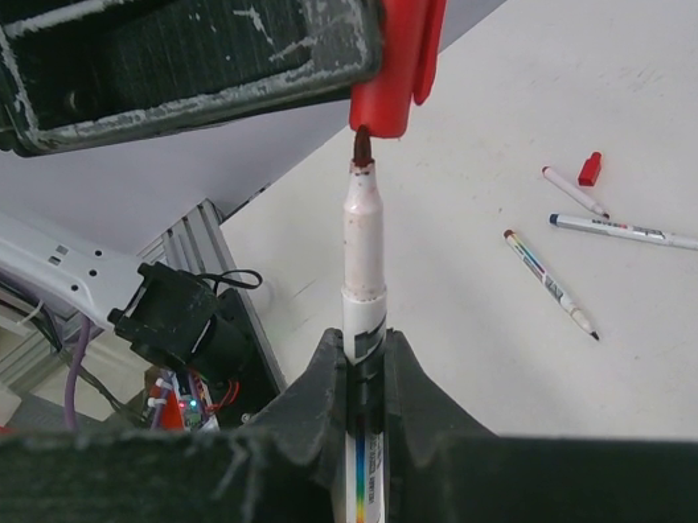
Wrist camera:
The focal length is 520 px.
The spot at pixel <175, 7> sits 9.5 centimetres from the camera.
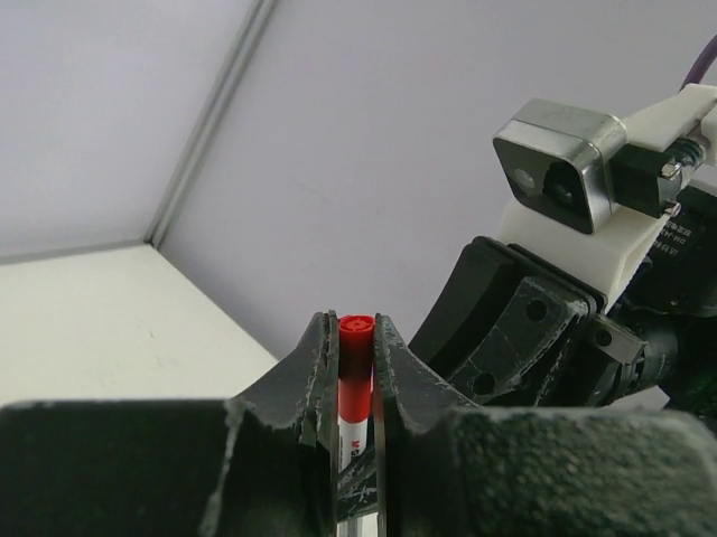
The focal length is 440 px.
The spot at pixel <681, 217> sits 19.1 centimetres from the camera.
